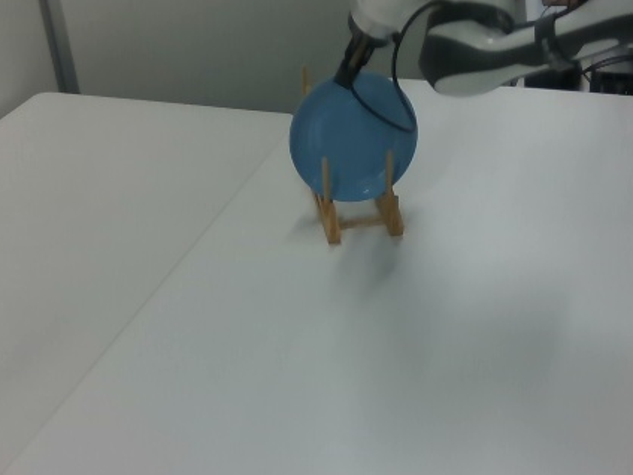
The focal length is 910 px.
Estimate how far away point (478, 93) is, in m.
1.056
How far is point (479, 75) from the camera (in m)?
1.023
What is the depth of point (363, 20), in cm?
112.1
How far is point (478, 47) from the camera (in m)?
1.012
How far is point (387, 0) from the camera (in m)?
1.036
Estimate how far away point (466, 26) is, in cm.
101.8
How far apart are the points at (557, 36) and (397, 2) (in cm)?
18.5
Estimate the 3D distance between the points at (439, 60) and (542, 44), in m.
0.116
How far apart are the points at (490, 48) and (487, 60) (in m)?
0.014
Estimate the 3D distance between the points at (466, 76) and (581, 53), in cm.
12.5
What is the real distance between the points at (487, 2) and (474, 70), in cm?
7.8
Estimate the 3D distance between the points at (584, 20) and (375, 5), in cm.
24.4
